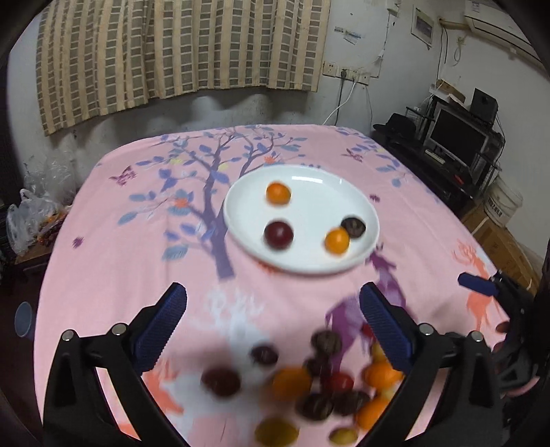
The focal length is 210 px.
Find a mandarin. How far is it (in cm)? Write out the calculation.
Position in the image: (278, 193)
Edge pixels: (265, 193), (290, 193)
Apparent size = 290 - 265 = 25 px
Actual size ≈ 4.2 cm
Depth = focal length * actual size / apparent size = 210 * 4.2 / 25 = 35.3 cm
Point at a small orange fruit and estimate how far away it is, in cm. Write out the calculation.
Position in the image: (337, 241)
Edge pixels: (327, 251), (347, 232)
Apparent size = sqrt((347 - 327)^2 + (251 - 232)^2) = 28 px
Actual size ≈ 3.9 cm
Depth = focal length * actual size / apparent size = 210 * 3.9 / 28 = 29.2 cm
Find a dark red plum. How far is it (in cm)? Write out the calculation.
Position in the image: (278, 234)
Edge pixels: (263, 235), (293, 235)
Apparent size = 293 - 263 = 30 px
Actual size ≈ 4.0 cm
Depth = focal length * actual size / apparent size = 210 * 4.0 / 30 = 28.0 cm
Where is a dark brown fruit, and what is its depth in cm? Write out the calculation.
Position in the image: (353, 227)
Edge pixels: (346, 217), (361, 235)
Apparent size = sqrt((361 - 346)^2 + (235 - 217)^2) = 23 px
Actual size ≈ 3.7 cm
Depth = focal length * actual size / apparent size = 210 * 3.7 / 23 = 33.8 cm
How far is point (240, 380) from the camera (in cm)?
17.8
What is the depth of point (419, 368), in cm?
4.3
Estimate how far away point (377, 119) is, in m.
1.176
